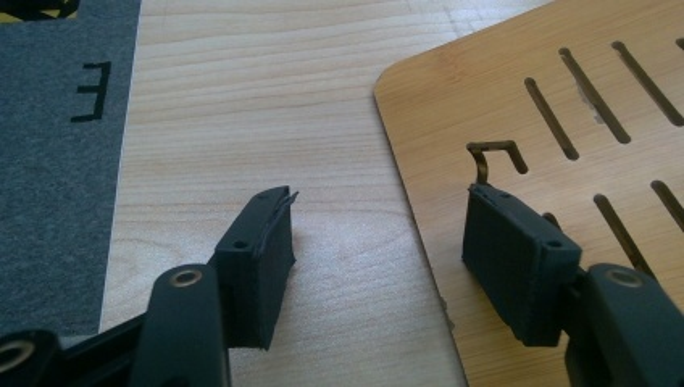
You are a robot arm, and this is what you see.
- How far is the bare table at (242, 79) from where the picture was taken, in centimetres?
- 14.6 cm
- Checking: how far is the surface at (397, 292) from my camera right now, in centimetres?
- 11.1 cm
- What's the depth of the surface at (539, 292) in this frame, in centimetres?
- 6.8 cm
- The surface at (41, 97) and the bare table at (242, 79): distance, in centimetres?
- 106.9 cm
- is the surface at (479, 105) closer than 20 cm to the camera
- yep
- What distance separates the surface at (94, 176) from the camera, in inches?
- 31.7 in
